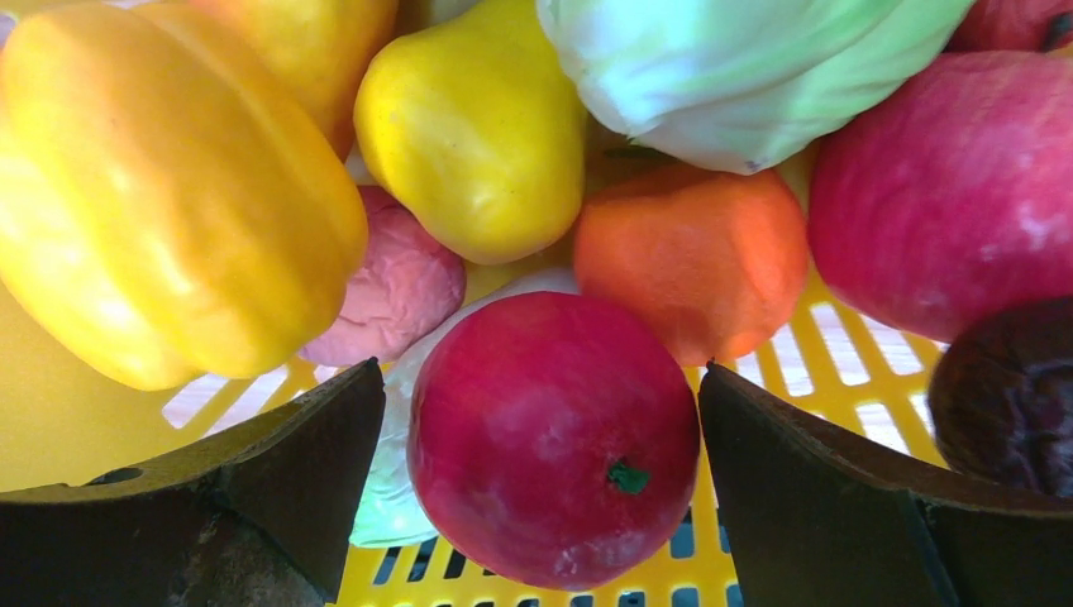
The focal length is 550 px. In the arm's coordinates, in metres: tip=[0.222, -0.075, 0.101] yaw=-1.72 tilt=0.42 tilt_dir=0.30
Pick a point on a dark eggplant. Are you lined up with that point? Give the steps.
Dark eggplant: at (1006, 393)
Spot straight below the gripper: (541, 372)
Error right in the image ≈ 0.094 m
Error up in the image ≈ 0.025 m (as if seen from straight overhead; perspective puts the point's pixel below the landing spot)
Image right, in the arm's axes = (cos(yaw), sin(yaw)) = (cos(-1.72), sin(-1.72)) = (-0.149, -0.989)
Image up, in the arm's axes = (-sin(yaw), cos(yaw)) = (0.989, -0.149)
Move = error right × image right + error up × image up = 0.094 × (-0.149, -0.989) + 0.025 × (0.989, -0.149) = (0.011, -0.097) m
Goal = tip + move = (0.222, -0.075) + (0.011, -0.097) = (0.233, -0.172) m
Distance to move = √(0.011² + (-0.097)²) = 0.098 m
Lined up (within 0.02 m)? 0.098 ≥ 0.02, so no
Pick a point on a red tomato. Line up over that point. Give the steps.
Red tomato: at (553, 436)
Spot straight below the gripper: (541, 372)
Error right in the image ≈ 0.009 m
Error up in the image ≈ 0.008 m (as if seen from straight overhead; perspective puts the point's pixel below the landing spot)
Image right, in the arm's axes = (cos(yaw), sin(yaw)) = (cos(-1.72), sin(-1.72)) = (-0.149, -0.989)
Image up, in the arm's axes = (-sin(yaw), cos(yaw)) = (0.989, -0.149)
Move = error right × image right + error up × image up = 0.009 × (-0.149, -0.989) + 0.008 × (0.989, -0.149) = (0.007, -0.010) m
Goal = tip + move = (0.222, -0.075) + (0.007, -0.010) = (0.229, -0.085) m
Distance to move = √(0.007² + (-0.010)²) = 0.012 m
Lined up to begin with (within 0.02 m)? 0.012 < 0.02, so yes
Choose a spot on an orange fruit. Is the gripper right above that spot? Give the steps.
Orange fruit: at (690, 259)
Spot straight below the gripper: (541, 372)
Error right in the image ≈ 0.036 m
Error up in the image ≈ 0.030 m
Image right, in the arm's axes = (cos(yaw), sin(yaw)) = (cos(-1.72), sin(-1.72)) = (-0.149, -0.989)
Image up, in the arm's axes = (-sin(yaw), cos(yaw)) = (0.989, -0.149)
Move = error right × image right + error up × image up = 0.036 × (-0.149, -0.989) + 0.030 × (0.989, -0.149) = (0.024, -0.040) m
Goal = tip + move = (0.222, -0.075) + (0.024, -0.040) = (0.246, -0.115) m
Distance to move = √(0.024² + (-0.040)²) = 0.047 m
Lined up (within 0.02 m)? 0.047 ≥ 0.02, so no
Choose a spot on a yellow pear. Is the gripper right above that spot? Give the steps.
Yellow pear: at (475, 127)
Spot straight below the gripper: (541, 372)
Error right in the image ≈ -0.023 m
Error up in the image ≈ 0.059 m
Image right, in the arm's axes = (cos(yaw), sin(yaw)) = (cos(-1.72), sin(-1.72)) = (-0.149, -0.989)
Image up, in the arm's axes = (-sin(yaw), cos(yaw)) = (0.989, -0.149)
Move = error right × image right + error up × image up = -0.023 × (-0.149, -0.989) + 0.059 × (0.989, -0.149) = (0.062, 0.014) m
Goal = tip + move = (0.222, -0.075) + (0.062, 0.014) = (0.284, -0.061) m
Distance to move = √(0.062² + 0.014²) = 0.064 m
Lined up (within 0.02 m)? 0.064 ≥ 0.02, so no
